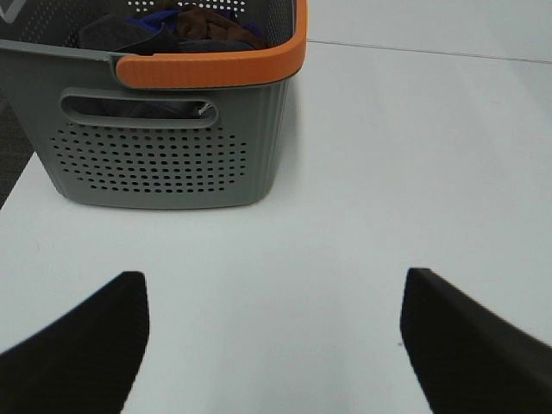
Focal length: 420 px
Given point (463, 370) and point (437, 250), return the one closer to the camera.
point (463, 370)

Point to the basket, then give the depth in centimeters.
(207, 72), 31 cm

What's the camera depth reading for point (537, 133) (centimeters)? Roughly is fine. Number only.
60

